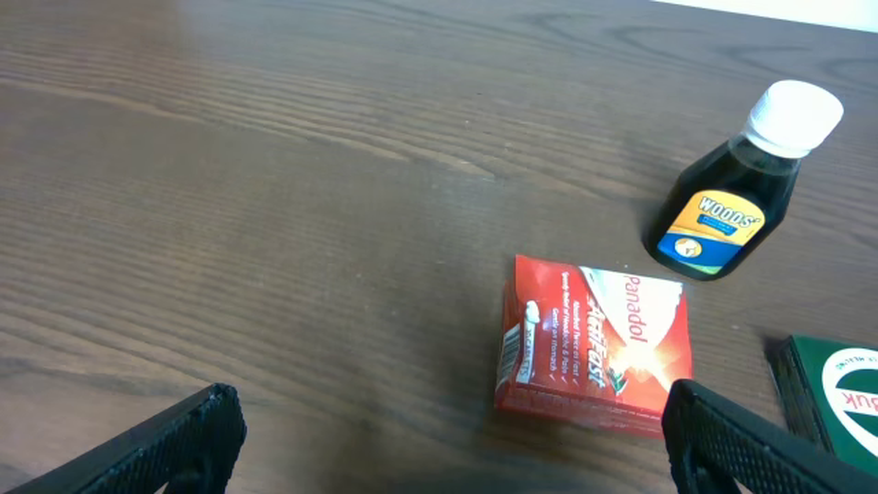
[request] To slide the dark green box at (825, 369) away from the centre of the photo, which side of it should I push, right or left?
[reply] left
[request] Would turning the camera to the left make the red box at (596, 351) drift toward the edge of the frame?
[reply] yes
